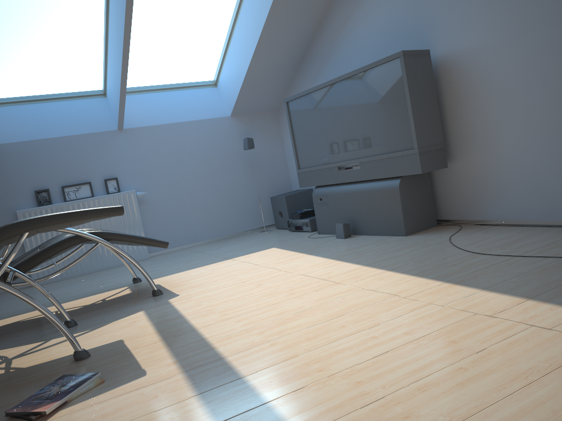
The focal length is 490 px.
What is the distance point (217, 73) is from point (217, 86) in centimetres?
21

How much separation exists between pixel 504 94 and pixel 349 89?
129 cm

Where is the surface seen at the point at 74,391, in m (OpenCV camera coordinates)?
(-0.80, 0.70, 1.88)

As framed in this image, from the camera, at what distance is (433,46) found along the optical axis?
395 centimetres

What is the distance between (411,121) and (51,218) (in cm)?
264

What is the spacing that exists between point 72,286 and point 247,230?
2280 millimetres

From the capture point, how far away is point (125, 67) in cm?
470

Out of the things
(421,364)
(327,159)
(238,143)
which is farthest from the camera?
(238,143)

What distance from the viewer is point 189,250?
223 inches

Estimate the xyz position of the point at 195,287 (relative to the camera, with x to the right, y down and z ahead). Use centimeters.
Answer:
(-62, 56, 351)

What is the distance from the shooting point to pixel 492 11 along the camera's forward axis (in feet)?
11.2

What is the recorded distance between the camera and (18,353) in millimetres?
2650

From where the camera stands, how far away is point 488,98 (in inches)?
141

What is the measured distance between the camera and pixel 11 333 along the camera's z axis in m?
3.14

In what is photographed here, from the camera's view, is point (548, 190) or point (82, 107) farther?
point (82, 107)

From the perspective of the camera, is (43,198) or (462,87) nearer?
(462,87)

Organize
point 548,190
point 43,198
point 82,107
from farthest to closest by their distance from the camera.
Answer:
1. point 82,107
2. point 43,198
3. point 548,190

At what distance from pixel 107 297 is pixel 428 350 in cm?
275

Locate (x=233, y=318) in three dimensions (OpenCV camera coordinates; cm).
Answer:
(-25, 57, 255)

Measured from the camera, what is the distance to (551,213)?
3.33m

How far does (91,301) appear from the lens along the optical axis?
3719 millimetres

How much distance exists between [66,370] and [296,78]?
4.49 meters

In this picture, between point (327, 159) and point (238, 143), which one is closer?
point (327, 159)
